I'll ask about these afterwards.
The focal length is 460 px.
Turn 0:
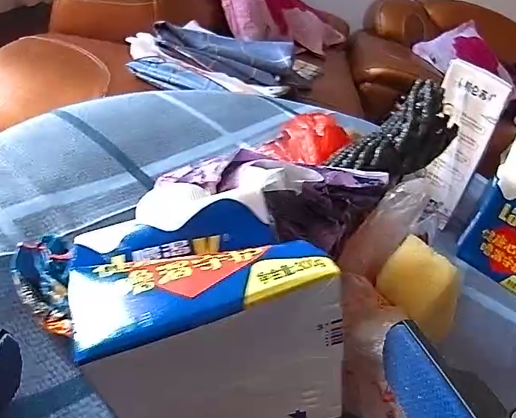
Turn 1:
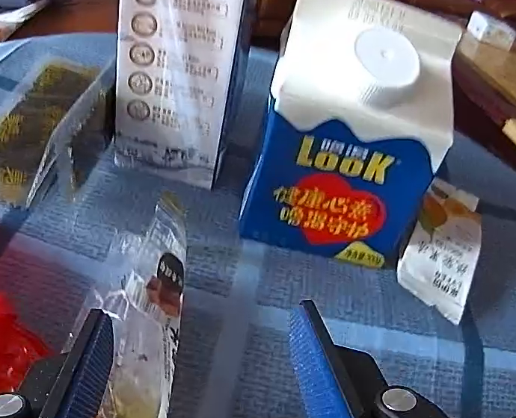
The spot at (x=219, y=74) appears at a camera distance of 18.6 cm.
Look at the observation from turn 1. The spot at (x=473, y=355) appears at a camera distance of 18.0 cm.
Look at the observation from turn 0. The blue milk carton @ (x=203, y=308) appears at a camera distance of 10.9 cm.
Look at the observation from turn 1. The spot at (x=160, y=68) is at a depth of 18.8 cm.
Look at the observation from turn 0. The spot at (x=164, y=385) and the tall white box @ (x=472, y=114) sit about 31.0 cm from each other.
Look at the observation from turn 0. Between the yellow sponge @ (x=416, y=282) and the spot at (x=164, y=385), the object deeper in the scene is the yellow sponge @ (x=416, y=282).
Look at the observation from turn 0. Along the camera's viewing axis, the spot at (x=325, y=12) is 230.6 cm out.
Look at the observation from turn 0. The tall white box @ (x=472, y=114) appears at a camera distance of 32.7 cm.
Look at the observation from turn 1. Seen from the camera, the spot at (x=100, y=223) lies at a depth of 19.5 cm.
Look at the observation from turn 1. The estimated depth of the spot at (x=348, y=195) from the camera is 18.9 cm.
